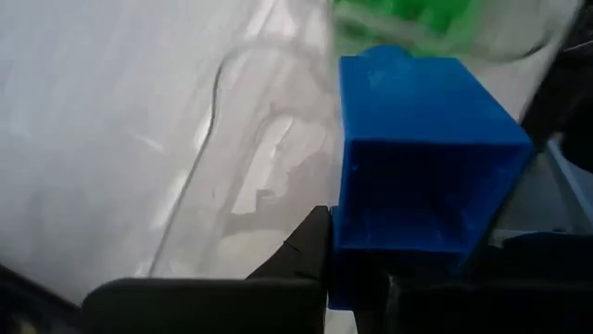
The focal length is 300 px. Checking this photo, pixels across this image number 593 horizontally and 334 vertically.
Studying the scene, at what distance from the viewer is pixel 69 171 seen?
280mm

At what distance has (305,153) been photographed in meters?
0.279

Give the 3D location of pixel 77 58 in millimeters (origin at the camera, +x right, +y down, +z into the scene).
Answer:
(-211, -105, 282)

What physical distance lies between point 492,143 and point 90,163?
0.323m

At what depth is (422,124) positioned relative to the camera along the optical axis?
63mm

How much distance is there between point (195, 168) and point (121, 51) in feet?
0.433

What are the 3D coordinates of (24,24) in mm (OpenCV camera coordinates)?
(-260, -137, 282)

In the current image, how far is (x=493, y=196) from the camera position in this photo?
6.7cm

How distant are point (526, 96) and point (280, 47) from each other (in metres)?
0.237

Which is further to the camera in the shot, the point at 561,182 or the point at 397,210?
the point at 561,182

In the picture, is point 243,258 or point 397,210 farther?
point 243,258

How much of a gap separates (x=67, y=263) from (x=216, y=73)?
225 millimetres

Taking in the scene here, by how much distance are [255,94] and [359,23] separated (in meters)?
0.109

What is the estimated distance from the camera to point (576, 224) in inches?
10.99

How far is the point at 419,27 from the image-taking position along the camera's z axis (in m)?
0.236

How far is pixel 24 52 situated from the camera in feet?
0.924

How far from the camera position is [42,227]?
0.913ft

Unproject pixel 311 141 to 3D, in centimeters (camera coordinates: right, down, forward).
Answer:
(1.2, -2.6, 27.9)

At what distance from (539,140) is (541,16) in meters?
0.119

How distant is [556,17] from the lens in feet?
0.921
